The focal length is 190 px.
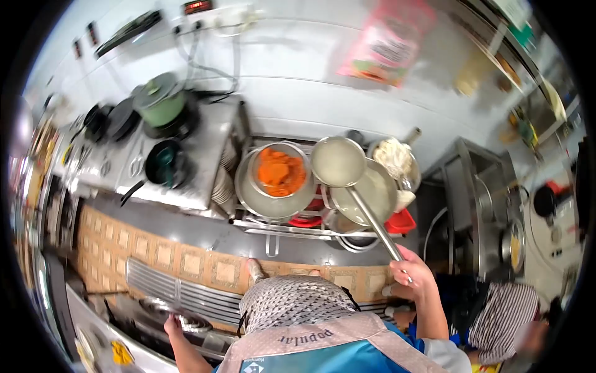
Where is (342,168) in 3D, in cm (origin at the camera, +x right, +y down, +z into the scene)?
(11.0, -4.8, 50.8)

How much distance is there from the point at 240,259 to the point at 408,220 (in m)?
1.180

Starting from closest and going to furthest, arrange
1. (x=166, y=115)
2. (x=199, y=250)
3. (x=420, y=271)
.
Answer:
(x=420, y=271)
(x=166, y=115)
(x=199, y=250)

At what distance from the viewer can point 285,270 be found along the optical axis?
1324mm

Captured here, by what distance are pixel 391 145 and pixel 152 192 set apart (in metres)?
1.294

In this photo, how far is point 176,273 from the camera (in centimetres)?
118.2

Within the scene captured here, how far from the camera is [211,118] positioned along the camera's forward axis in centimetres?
81.8

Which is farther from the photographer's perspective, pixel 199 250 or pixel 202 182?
pixel 199 250

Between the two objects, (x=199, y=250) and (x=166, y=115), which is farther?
(x=199, y=250)

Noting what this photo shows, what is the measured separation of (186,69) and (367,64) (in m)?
0.789

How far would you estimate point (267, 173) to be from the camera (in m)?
0.837

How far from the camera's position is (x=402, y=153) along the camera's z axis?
3.357 ft

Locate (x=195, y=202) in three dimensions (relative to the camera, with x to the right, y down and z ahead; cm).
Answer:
(-41.0, 6.2, 65.6)

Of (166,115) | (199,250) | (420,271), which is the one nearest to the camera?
(420,271)

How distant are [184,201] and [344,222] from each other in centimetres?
109.8

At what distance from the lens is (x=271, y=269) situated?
1321mm

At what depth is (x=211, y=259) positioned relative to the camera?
4.192ft

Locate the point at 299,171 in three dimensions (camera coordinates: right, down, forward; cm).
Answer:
(-0.8, -6.4, 87.3)

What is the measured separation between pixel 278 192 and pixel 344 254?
90.9cm

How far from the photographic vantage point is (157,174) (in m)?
0.667

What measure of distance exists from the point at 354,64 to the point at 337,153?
37.6cm

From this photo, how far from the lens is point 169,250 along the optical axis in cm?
125.0
